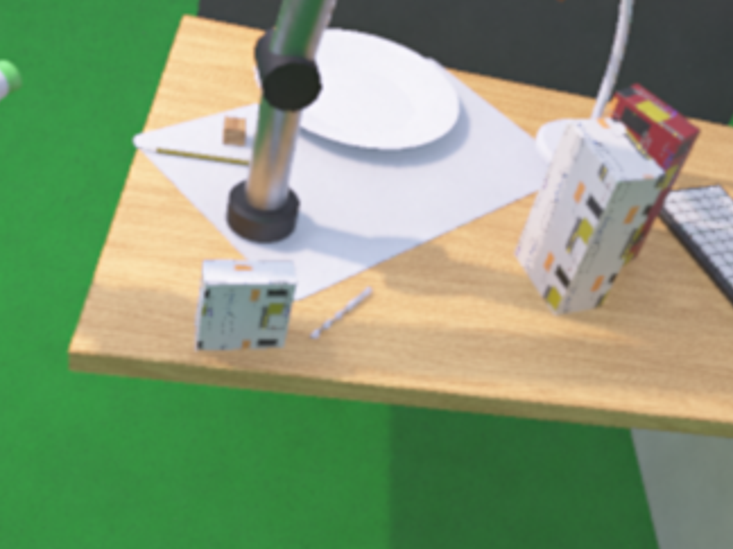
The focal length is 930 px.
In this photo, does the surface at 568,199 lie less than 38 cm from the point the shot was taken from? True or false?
False
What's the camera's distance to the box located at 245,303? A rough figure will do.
Approx. 81 cm
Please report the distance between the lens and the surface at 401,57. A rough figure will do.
Approx. 123 cm
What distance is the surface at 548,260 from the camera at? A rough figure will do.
Approx. 95 cm
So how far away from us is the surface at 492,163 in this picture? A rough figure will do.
Approx. 113 cm
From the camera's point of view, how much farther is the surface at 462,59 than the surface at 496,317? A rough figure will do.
Approx. 61 cm
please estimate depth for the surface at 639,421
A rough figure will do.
Approx. 89 cm
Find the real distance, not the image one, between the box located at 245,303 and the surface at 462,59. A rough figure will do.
Approx. 88 cm
